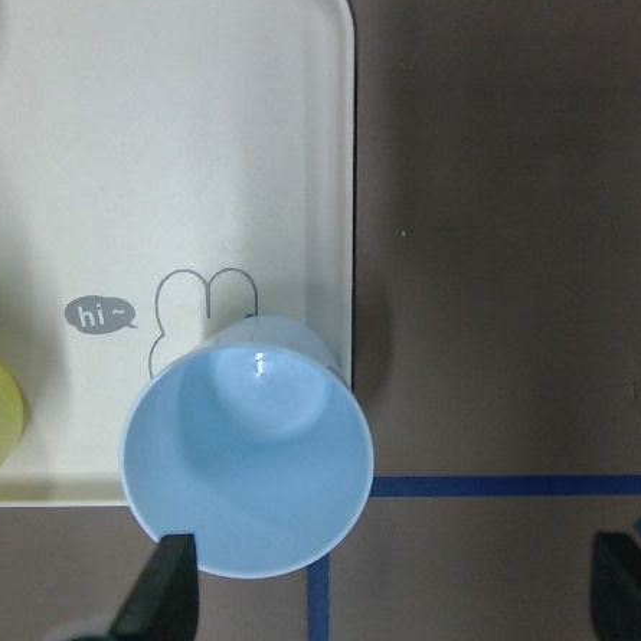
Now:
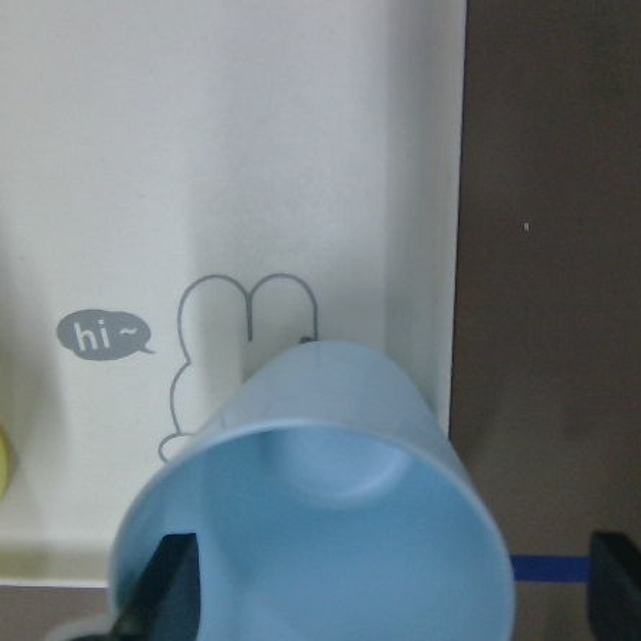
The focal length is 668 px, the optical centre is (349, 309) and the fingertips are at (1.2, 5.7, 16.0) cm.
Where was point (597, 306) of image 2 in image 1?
[456, 289]
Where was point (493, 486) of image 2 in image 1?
[387, 425]
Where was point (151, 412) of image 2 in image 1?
[135, 372]
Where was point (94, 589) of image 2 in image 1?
[88, 512]
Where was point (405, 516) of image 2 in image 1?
[319, 438]
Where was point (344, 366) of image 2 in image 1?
[275, 331]
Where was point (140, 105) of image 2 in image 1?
[130, 150]
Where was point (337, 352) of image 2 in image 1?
[271, 322]
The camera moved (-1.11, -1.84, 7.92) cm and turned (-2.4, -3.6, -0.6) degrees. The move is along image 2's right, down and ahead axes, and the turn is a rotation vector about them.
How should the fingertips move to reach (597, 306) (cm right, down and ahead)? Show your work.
In image 1: (456, 289)
Lens distortion: small
Without the rotation = (456, 289) rotated by (2.4, 3.6, 0.6) degrees = (500, 262)
Parallax in x = 500 - 597 = -97 px
Pixels from centre = 500 - 349 = 151 px
Depth = (focal length · move right - pixels from centre · move ahead) / parallax = (668 · (-1.11) - 151 · 7.92) / (-97) = (-741.48 - 1195.92) / (-97) = -1937.4 / (-97) = 20.0 cm
Right of the camera = (x - centre x) · depth / focal length = (597 - 349) · 20.0 / 668 = 7.4 cm
Down from the camera = (y - centre y) · depth / focal length = (306 - 309) · 20.0 / 668 = -0.1 cm
From the fingertips = (right, down, depth) - fingertips = (7.4, -0.1, 20.0) - (1.2, 5.7, 16.0) = (6.2, -5.8, 4.0) cm
Between the fingers? no
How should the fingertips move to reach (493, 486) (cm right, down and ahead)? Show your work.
In image 1: (387, 425)
Lens distortion: small
Without the rotation = (387, 425) rotated by (2.4, 3.6, 0.6) degrees = (428, 398)
Parallax in y = 398 - 486 = -88 px
Pixels from centre = 398 - 309 = 89 px
Depth = (focal length · move down - pixels from centre · move ahead) / parallax = (668 · (-1.84) - 89 · 7.92) / (-88) = (-1229.12 - 704.88) / (-88) = -1934 / (-88) = 22.0 cm
Right of the camera = (x - centre x) · depth / focal length = (493 - 349) · 22.0 / 668 = 4.7 cm
Down from the camera = (y - centre y) · depth / focal length = (486 - 309) · 22.0 / 668 = 5.8 cm
From the fingertips = (right, down, depth) - fingertips = (4.7, 5.8, 22.0) - (1.2, 5.7, 16.0) = (3.5, 0.1, 6.0) cm
Between the fingers? no
